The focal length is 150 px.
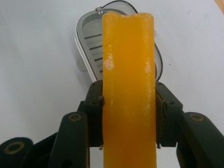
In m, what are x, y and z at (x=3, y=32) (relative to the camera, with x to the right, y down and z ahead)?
(-0.169, -0.081, 0.237)

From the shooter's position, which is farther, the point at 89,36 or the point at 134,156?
the point at 89,36

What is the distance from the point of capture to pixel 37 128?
0.21 meters

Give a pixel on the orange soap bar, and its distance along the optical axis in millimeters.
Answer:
[128,84], 82 millimeters

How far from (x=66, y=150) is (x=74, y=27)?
224 millimetres

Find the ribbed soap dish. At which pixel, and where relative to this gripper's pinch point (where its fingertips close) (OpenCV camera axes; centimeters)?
[92, 52], offset (-3.3, -4.6, 7.2)

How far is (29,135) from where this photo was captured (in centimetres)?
21.1

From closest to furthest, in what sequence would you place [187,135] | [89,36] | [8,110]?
[187,135]
[89,36]
[8,110]

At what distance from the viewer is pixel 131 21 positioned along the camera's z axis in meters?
0.08

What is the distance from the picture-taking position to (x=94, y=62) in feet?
0.58

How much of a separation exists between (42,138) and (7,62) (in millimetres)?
126

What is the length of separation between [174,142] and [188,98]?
0.17 m

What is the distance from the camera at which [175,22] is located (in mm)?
250

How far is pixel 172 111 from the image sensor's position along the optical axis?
74mm

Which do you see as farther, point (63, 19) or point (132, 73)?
point (63, 19)

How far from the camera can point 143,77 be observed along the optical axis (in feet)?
0.27

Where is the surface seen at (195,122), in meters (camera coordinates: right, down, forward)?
(0.038, 0.017, 0.068)

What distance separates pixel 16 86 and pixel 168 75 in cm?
22.8

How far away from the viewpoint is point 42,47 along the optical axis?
0.23m
